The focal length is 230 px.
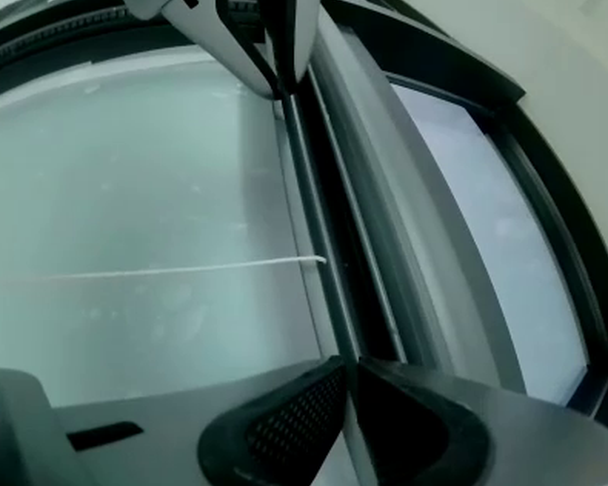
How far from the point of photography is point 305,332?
0.616 ft

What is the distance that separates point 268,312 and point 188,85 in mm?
329

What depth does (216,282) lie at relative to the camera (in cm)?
19.4

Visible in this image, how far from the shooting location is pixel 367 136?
14.2cm

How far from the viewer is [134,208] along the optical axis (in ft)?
0.679

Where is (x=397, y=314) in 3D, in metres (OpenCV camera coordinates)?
(0.050, 0.039, 0.115)

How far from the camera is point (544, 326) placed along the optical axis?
0.910 feet

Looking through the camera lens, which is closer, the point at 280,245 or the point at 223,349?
the point at 223,349

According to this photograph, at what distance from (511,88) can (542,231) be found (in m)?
0.444

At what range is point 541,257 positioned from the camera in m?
0.350

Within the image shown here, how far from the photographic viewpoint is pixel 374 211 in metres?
0.131

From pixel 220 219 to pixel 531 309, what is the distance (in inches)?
19.95

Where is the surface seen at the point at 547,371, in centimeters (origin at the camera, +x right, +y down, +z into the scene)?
(42.0, 23.9, 24.3)

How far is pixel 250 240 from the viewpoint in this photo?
0.703 feet

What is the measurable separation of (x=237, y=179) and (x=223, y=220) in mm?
50

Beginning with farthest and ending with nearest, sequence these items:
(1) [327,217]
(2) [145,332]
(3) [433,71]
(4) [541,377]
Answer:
(3) [433,71] > (4) [541,377] > (2) [145,332] > (1) [327,217]

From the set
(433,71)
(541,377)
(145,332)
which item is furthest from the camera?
(433,71)

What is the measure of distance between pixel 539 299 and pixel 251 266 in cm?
51.0

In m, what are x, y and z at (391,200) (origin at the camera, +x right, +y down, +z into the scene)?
(0.051, -0.025, 0.128)

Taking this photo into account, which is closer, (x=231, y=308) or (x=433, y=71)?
(x=231, y=308)

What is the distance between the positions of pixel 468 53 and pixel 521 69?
1.114ft

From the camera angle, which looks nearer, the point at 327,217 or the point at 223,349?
the point at 327,217

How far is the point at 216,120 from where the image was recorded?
26.9 centimetres
